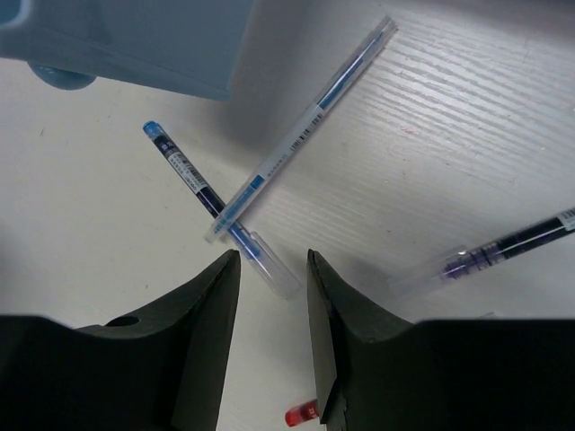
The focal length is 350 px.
To stop the dark blue pen near (190, 176) from being pushed sideways into the purple pen near (503, 247), which side of the dark blue pen near (190, 176) should a stopper go on, left or right, as the camera sees it?

right

If a vertical line swept across the image from left to right, which would it hit last: the dark blue pen near (190, 176) or the purple pen near (503, 247)?

the purple pen

